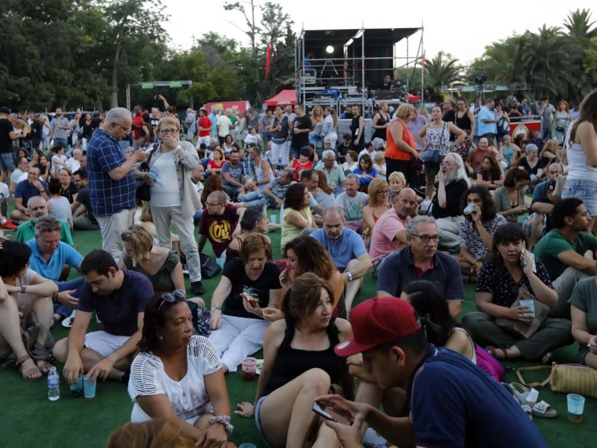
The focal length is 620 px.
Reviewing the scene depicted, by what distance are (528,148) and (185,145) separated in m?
7.81

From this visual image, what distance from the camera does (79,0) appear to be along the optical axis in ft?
161

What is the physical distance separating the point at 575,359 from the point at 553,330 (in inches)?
11.8

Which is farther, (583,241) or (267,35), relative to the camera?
(267,35)

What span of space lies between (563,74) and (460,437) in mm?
46906

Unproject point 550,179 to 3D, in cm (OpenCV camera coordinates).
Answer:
(306, -54, 751)

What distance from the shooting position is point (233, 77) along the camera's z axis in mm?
51200

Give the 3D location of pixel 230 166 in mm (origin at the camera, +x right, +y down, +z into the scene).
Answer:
(-1273, -1072, 11728)

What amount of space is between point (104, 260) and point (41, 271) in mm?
1755

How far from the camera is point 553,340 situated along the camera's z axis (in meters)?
4.68

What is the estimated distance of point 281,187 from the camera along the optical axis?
1075 cm

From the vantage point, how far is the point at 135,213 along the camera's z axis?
7.20 m

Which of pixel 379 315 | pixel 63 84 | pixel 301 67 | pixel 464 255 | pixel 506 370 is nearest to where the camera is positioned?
pixel 379 315

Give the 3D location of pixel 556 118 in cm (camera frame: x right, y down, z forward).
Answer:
(739, -302, 1768)

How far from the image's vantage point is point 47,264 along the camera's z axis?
5.90 m

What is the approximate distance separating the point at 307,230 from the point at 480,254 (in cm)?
190

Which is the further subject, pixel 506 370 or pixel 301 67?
pixel 301 67

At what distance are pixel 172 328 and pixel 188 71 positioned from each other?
51.9m

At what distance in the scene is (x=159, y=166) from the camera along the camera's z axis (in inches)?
253

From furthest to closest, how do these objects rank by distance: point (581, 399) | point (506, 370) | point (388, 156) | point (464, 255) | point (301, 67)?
point (301, 67) > point (388, 156) > point (464, 255) > point (506, 370) > point (581, 399)

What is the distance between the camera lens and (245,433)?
12.9 feet

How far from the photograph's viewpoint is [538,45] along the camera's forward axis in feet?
143
